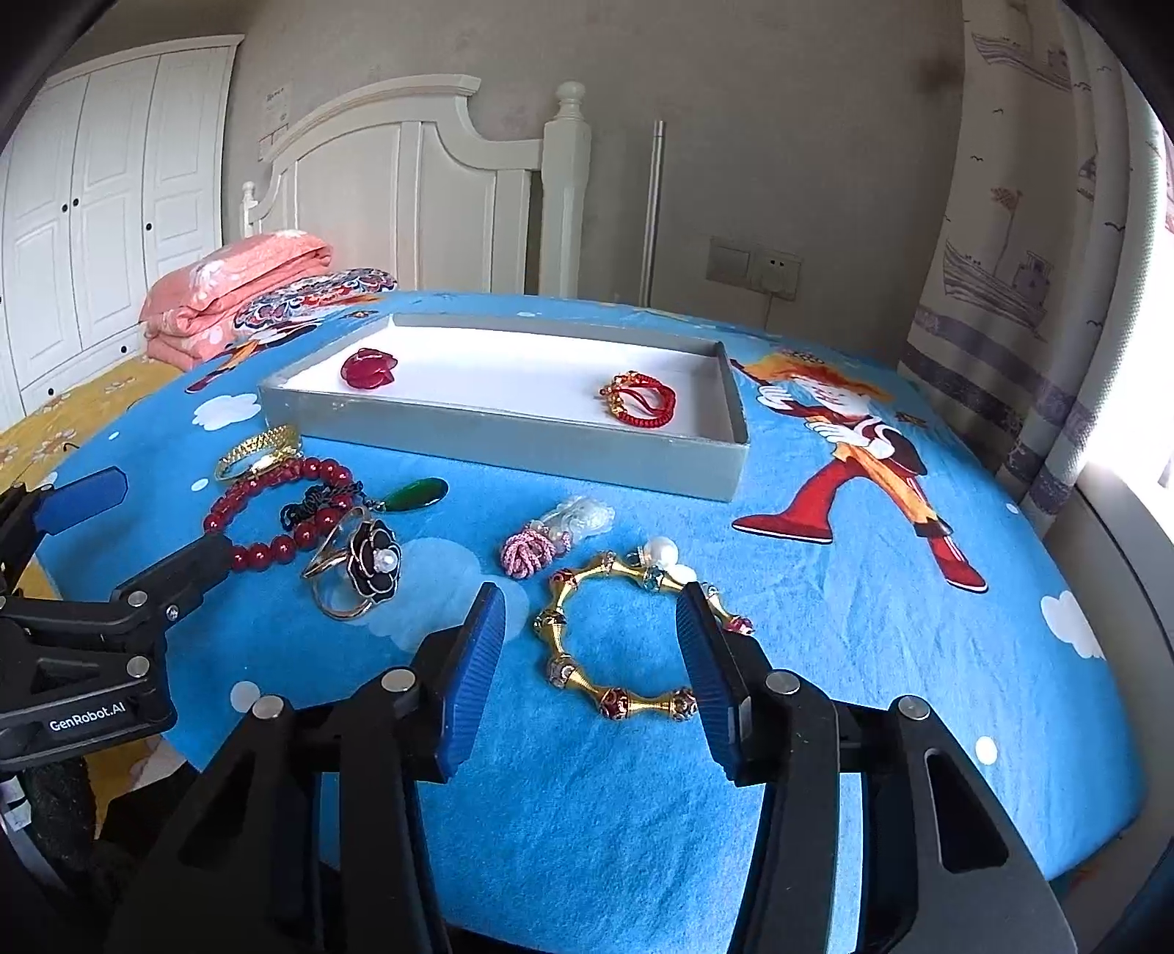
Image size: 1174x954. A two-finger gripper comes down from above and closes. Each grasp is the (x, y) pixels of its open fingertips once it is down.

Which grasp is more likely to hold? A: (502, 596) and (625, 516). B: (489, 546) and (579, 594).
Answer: A

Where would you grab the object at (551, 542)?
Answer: [[487, 590], [614, 506]]

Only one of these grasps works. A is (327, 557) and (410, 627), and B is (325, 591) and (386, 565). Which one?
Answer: A

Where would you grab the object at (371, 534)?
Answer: [[272, 614], [438, 542]]

